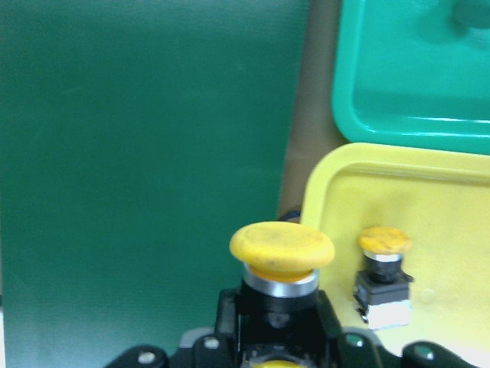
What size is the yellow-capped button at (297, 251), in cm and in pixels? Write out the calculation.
Actual size ~ 4.1 cm
Edge pixels: (231, 251), (334, 251)
Size in the image = 334 - 231 = 103 px
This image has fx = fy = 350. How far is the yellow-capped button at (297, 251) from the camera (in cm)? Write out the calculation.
Distance from the camera = focal length * actual size / size in the image = 350 * 4.1 / 103 = 13.9 cm
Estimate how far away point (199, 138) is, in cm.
18.6
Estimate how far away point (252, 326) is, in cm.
13.4
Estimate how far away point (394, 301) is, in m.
0.28
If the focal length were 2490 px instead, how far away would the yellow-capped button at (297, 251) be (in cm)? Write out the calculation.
Distance from the camera = focal length * actual size / size in the image = 2490 * 4.1 / 103 = 99.1 cm
